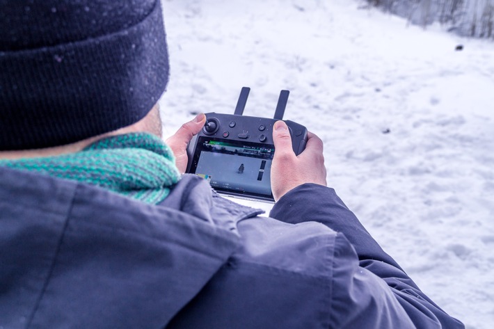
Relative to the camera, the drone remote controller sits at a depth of 39.5 inches.
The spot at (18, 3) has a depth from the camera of 23.0 inches.
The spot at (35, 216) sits 22.2 inches from the camera.
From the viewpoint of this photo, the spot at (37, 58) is 23.2 inches away.
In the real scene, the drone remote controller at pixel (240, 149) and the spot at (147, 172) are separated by 15.8 inches, point to point.
